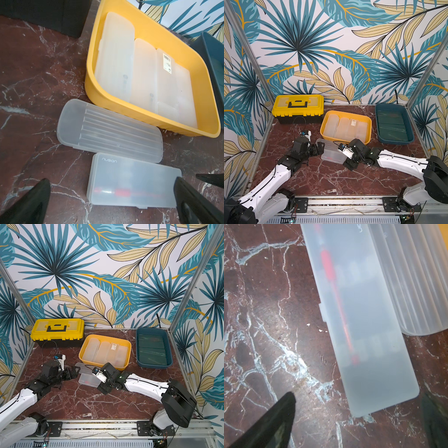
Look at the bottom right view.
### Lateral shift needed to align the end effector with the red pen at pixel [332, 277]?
Estimate: 2.6 cm to the left.

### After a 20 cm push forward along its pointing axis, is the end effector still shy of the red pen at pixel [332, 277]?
No

